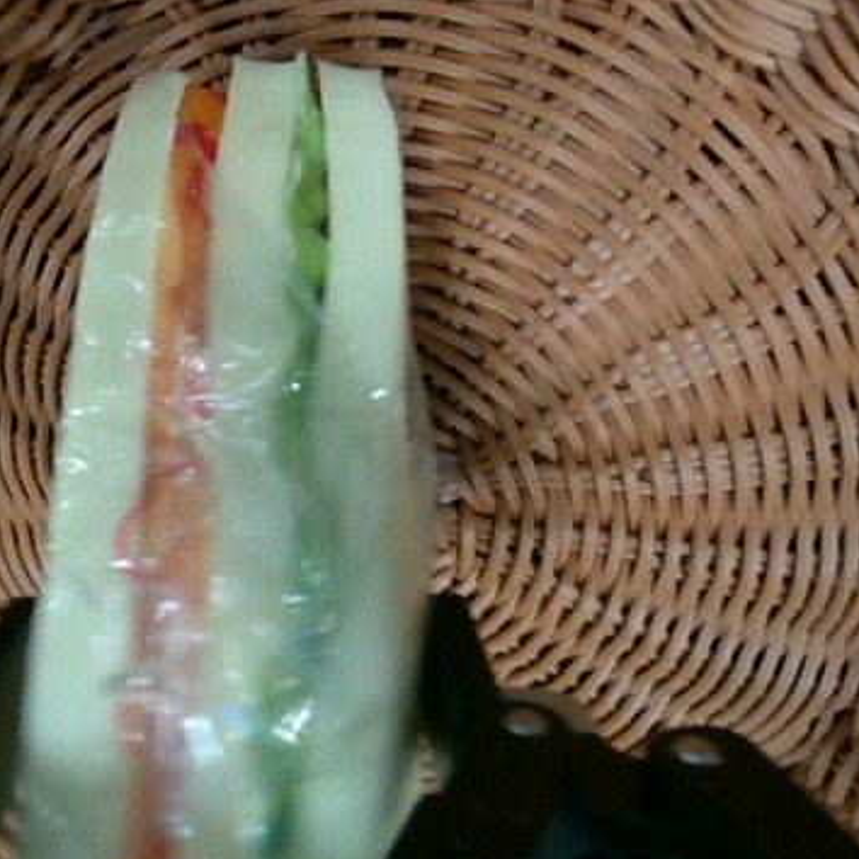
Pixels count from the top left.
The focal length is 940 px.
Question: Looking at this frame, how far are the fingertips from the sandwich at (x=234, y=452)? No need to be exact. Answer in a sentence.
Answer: The distance separating the sandwich at (x=234, y=452) from the fingertips is 2 inches.

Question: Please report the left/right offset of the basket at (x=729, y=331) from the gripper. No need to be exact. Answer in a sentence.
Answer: The lateral shift required before the jaws line up with the basket at (x=729, y=331) is 3 inches to the right.

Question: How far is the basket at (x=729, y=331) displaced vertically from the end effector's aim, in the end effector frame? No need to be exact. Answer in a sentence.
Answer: Measured in the wrist cam image, the basket at (x=729, y=331)'s vertical distance from the end effector's aim line is 2 inches up.

